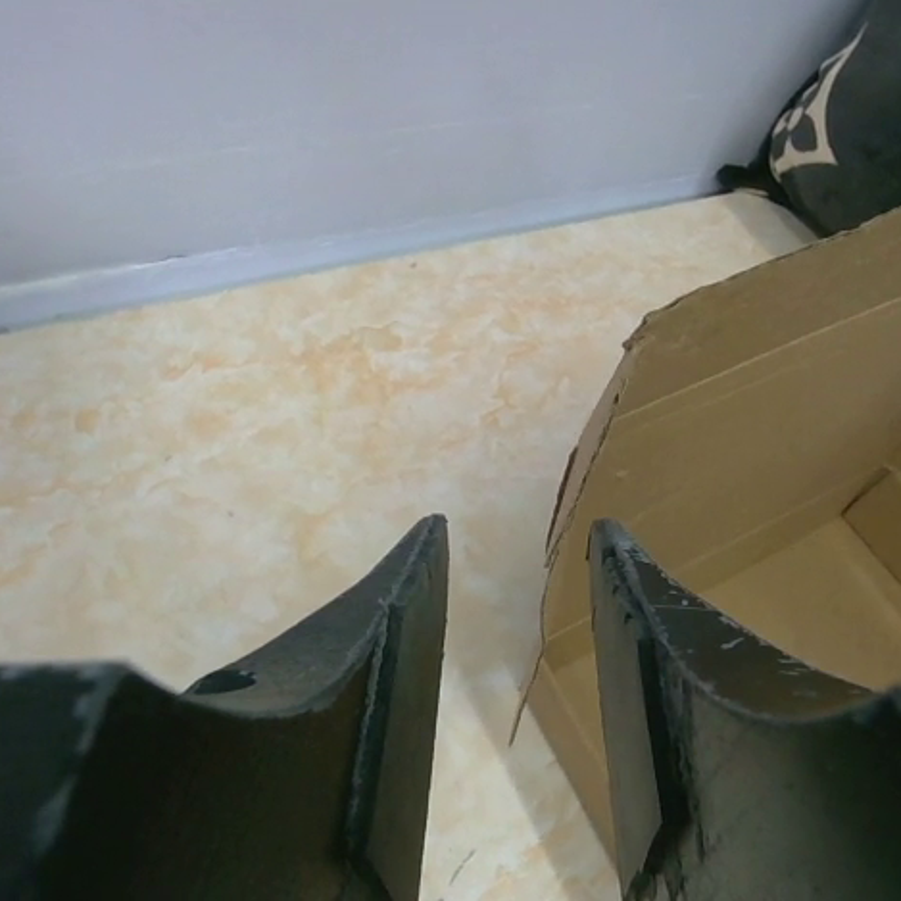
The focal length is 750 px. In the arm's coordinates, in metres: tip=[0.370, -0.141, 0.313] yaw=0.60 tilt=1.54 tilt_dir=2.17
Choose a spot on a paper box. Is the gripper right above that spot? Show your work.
Paper box: at (802, 458)
Where the gripper would land: (463, 832)
Gap right in the image ≈ 0.149 m
Gap up in the image ≈ 0.143 m
Image right, in the arm's axes = (cos(yaw), sin(yaw)) = (cos(0.60), sin(0.60)) = (0.825, 0.565)
Image up, in the arm's axes = (-sin(yaw), cos(yaw)) = (-0.565, 0.825)
Move = gap right × image right + gap up × image up = 0.149 × (0.825, 0.565) + 0.143 × (-0.565, 0.825) = (0.042, 0.202) m
Goal = tip + move = (0.370, -0.141) + (0.042, 0.202) = (0.412, 0.061) m
Distance to move = √(0.042² + 0.202²) = 0.206 m
Lined up (within 0.02 m)? 0.206 ≥ 0.02, so no
